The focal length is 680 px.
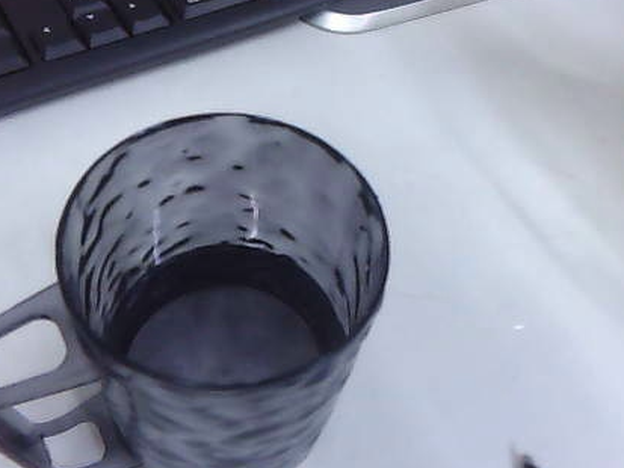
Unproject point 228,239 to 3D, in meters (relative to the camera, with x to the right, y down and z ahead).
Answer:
(-0.027, 0.002, 0.219)

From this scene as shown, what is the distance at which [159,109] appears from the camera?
0.306 metres

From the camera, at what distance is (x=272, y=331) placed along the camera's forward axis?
0.237 meters

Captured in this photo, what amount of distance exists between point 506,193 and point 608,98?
90 mm

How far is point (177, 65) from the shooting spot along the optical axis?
322 millimetres

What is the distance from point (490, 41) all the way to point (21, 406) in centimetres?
27.9

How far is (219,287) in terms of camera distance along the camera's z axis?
23.8cm

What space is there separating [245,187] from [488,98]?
179mm

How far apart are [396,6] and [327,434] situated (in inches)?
8.81

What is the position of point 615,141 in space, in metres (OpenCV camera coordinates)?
(0.145, -0.044, 0.326)

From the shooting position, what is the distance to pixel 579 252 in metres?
0.287

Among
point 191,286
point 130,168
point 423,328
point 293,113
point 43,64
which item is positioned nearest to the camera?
point 130,168

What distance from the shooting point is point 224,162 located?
191 millimetres

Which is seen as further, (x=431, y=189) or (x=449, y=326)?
(x=431, y=189)

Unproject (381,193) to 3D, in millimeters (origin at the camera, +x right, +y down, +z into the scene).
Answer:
(30, -17, 293)

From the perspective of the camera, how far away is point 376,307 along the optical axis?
0.152m

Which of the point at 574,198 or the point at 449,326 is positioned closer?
the point at 449,326

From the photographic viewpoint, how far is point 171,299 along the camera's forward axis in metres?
0.233

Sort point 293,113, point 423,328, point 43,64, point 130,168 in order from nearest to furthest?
point 130,168
point 423,328
point 43,64
point 293,113

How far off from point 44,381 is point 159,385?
1.13 inches

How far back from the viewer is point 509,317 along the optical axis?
26.6cm

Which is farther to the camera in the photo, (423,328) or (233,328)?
(423,328)

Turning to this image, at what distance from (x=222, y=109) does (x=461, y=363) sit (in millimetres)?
153
